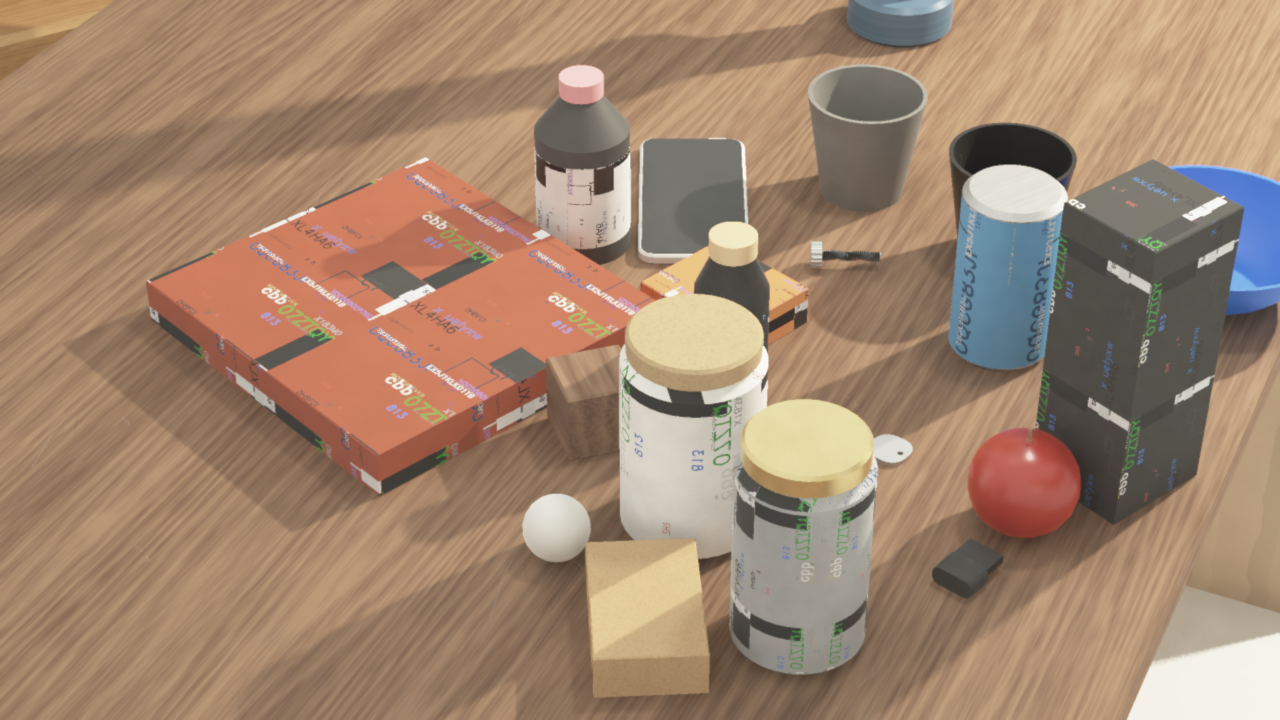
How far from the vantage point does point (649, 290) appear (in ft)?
5.131

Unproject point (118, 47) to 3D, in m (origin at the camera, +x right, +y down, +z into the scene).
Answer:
(-0.419, -0.251, 1.889)

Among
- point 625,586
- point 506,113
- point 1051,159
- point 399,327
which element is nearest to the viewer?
point 625,586

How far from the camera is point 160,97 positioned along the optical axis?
5.984 ft

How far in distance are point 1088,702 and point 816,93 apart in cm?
56.2

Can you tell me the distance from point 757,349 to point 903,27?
24.84 inches

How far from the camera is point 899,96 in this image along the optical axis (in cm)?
169.9

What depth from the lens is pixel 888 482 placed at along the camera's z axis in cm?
144.1

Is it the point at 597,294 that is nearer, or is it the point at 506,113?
the point at 597,294

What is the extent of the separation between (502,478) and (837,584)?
267 millimetres

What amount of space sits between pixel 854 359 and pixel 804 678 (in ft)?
1.000

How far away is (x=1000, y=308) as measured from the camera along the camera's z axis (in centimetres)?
150.1

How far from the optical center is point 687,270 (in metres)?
1.578

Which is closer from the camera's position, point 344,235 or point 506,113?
point 344,235

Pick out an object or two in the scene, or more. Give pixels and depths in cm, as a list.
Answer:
- box [395, 319]: 152.5 cm
- can [1005, 267]: 148.2 cm

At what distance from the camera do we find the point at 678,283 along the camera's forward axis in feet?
5.136

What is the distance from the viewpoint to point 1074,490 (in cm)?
137.3

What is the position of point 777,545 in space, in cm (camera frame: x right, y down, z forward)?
(7.3, 9.8, 124.6)
